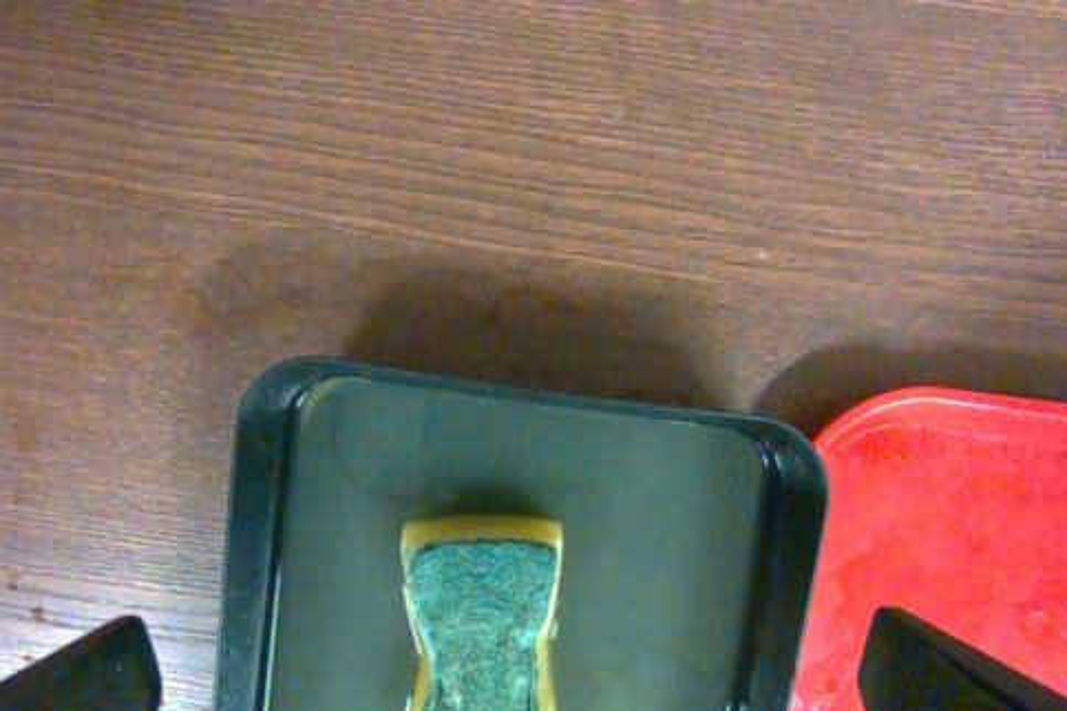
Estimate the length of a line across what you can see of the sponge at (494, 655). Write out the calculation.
Actual span ≈ 4.5 cm
Edge pixels: (418, 655), (548, 655)
Span in pixels = 548 - 418 = 130 px
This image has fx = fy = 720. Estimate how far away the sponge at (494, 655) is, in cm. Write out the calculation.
Depth = focal length · actual span / span in pixels = 720 · 4.5 / 130 = 24.9 cm
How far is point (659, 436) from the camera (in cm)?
26.2
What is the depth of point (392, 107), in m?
0.26
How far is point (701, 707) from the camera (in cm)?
27.0
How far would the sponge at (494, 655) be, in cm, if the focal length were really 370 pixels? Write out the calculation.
Depth = focal length · actual span / span in pixels = 370 · 4.5 / 130 = 12.8 cm
